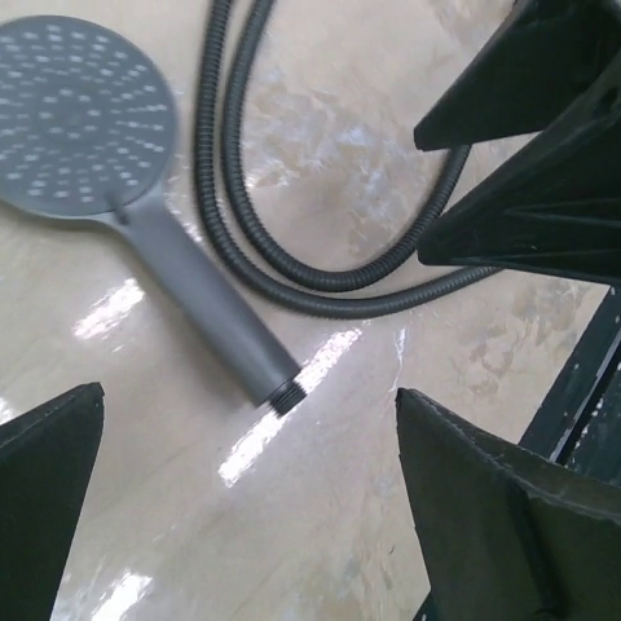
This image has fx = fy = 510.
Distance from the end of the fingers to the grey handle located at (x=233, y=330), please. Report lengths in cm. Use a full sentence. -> The gap from the gripper tips to the grey handle located at (x=233, y=330) is around 11.6 cm.
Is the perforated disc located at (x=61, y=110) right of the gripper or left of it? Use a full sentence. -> In the photo, the perforated disc located at (x=61, y=110) is found to the left of the gripper.
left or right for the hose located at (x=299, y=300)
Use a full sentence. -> To bring the tool in line with the hose located at (x=299, y=300), nudge it right.
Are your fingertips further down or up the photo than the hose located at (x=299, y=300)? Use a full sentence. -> In the photo, the fingertips appear further down.
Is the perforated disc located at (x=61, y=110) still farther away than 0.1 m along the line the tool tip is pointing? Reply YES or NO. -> YES
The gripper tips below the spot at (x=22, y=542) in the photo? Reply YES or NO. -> NO.
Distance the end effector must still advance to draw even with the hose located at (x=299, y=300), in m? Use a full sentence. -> In the pointing direction, the distance still to close between the jaws and the hose located at (x=299, y=300) is 0.133 m.
